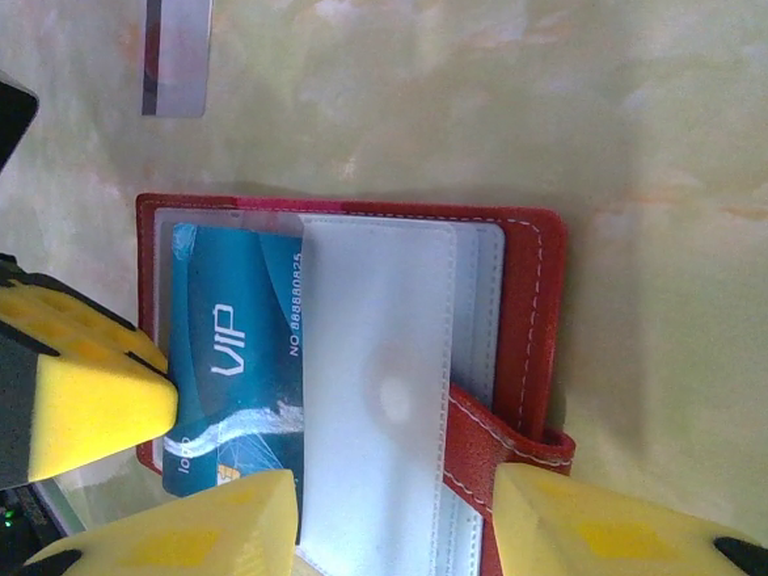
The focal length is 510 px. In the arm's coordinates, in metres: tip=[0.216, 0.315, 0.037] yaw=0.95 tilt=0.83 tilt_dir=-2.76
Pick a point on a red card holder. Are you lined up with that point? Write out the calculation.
Red card holder: pixel (485, 437)
Going straight down, the gripper lands at: (436, 471)
Gap right in the picture ≈ 0.012 m
Gap up in the picture ≈ 0.010 m
Picture right, in the arm's axes = (cos(yaw), sin(yaw)) = (cos(0.95), sin(0.95)) = (0.582, 0.813)
Picture up, in the arm's axes = (-sin(yaw), cos(yaw)) = (-0.813, 0.582)
Move = gap right × picture right + gap up × picture up = 0.012 × (0.582, 0.813) + 0.010 × (-0.813, 0.582) = (-0.001, 0.016) m
New position = tip + move = (0.216, 0.315) + (-0.001, 0.016) = (0.215, 0.331) m
Distance to move = √((-0.001)² + 0.016²) = 0.016 m
Lined up (within 0.02 m)? 0.016 < 0.02, so yes
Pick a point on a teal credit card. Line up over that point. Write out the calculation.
Teal credit card: pixel (235, 277)
Going straight down, the gripper lands at: (436, 471)
Gap right in the picture ≈ -0.063 m
Gap up in the picture ≈ 0.041 m
Picture right, in the arm's axes = (cos(yaw), sin(yaw)) = (cos(0.95), sin(0.95)) = (0.582, 0.813)
Picture up, in the arm's axes = (-sin(yaw), cos(yaw)) = (-0.813, 0.582)
Move = gap right × picture right + gap up × picture up = -0.063 × (0.582, 0.813) + 0.041 × (-0.813, 0.582) = (-0.070, -0.027) m
New position = tip + move = (0.216, 0.315) + (-0.070, -0.027) = (0.146, 0.288) m
Distance to move = √((-0.070)² + (-0.027)²) = 0.075 m
Lined up to begin with (within 0.02 m)? 0.075 ≥ 0.02, so no
